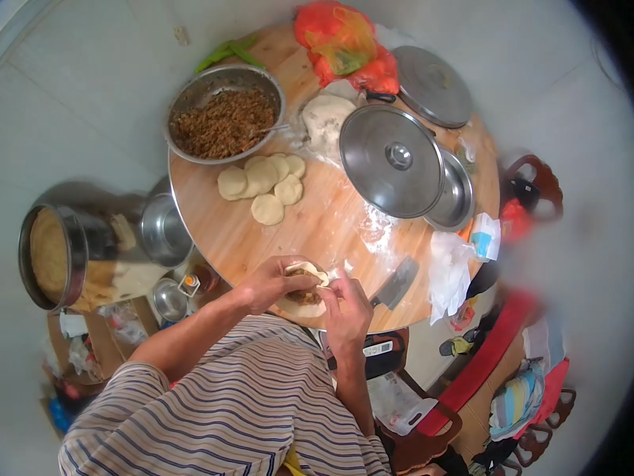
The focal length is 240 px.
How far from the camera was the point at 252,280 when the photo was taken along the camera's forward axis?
13.70 inches

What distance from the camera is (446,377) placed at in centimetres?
143.0

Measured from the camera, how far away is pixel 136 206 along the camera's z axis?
0.987m

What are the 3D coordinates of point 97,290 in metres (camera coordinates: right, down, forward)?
(-0.781, 0.192, 0.597)

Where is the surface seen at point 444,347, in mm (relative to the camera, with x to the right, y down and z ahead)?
(980, 791, 1503)

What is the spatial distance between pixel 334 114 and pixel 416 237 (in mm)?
470

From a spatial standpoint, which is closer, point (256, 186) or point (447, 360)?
point (256, 186)

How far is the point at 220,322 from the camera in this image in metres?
0.331

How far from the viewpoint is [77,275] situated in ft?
1.634

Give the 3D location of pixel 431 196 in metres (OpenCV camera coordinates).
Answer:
(0.364, -0.130, 0.707)

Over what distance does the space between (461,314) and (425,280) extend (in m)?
0.743

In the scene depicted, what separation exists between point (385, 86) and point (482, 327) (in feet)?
6.023

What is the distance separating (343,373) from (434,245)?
564 millimetres

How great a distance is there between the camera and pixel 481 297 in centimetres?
143.0

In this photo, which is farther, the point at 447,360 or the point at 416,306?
the point at 447,360

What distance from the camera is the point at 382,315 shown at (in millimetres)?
728

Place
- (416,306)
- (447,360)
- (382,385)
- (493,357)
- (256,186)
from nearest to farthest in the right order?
(256,186)
(416,306)
(382,385)
(493,357)
(447,360)

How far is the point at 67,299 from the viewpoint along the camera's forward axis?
17.28 inches

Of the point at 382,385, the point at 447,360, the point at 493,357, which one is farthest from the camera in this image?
the point at 447,360

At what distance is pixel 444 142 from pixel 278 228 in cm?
73.1

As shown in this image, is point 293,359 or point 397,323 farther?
point 397,323

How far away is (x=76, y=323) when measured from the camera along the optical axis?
2.728 ft

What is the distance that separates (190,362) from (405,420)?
0.868 meters
